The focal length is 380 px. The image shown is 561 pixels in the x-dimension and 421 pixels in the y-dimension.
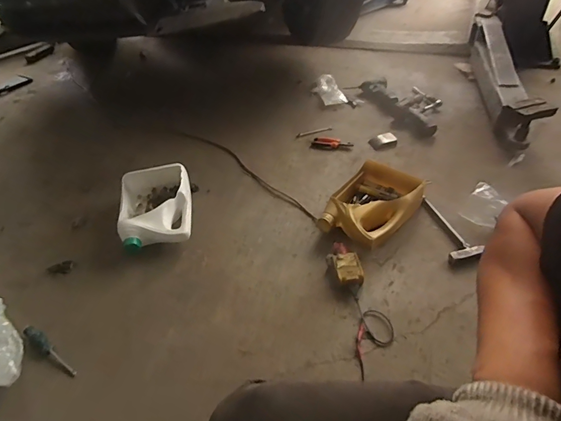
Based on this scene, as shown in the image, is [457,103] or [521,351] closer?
[521,351]

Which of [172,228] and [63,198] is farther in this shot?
[63,198]

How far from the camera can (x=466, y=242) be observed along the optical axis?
103.6 centimetres

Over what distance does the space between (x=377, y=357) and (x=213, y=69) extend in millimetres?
1699

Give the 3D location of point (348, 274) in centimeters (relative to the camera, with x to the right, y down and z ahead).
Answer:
(17.1, 16.1, 94.6)

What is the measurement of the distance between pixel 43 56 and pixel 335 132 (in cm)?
186.8

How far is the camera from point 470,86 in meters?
1.720

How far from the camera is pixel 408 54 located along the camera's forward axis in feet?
6.582

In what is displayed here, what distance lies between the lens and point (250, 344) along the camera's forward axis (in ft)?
2.892

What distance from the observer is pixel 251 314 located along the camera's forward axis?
36.82 inches

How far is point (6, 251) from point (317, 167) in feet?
3.303

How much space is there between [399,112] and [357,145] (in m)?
0.266

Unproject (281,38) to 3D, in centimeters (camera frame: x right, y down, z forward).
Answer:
(0.5, -93.4, 206.4)

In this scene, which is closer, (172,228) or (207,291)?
(207,291)

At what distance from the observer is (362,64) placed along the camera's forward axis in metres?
1.943

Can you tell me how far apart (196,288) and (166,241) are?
0.606 ft

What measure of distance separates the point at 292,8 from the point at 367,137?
789mm

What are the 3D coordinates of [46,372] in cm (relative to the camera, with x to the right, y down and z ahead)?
(-51.7, 36.0, 84.0)

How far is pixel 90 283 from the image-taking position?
1016 mm

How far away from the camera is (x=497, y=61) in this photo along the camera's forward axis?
4.891ft

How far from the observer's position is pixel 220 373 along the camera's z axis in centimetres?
84.9

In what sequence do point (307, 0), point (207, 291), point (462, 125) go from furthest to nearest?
point (307, 0) → point (462, 125) → point (207, 291)

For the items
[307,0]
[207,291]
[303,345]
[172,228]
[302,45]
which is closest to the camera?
[303,345]
